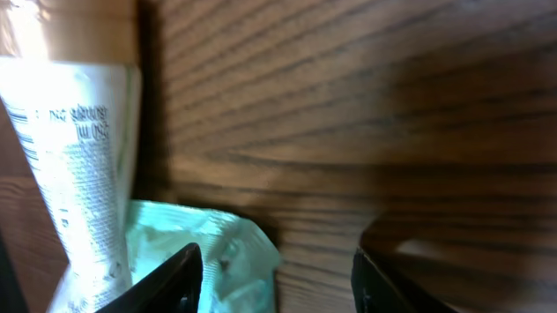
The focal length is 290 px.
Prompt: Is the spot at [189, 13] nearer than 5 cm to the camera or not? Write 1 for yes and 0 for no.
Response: 0

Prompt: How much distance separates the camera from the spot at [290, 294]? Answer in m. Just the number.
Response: 0.119

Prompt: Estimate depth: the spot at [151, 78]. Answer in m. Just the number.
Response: 0.128

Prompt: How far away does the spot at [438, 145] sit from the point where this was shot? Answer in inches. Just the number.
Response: 3.1

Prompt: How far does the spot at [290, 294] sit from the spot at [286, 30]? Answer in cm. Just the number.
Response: 10.2

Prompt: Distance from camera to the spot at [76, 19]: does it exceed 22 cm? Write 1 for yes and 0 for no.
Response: 0

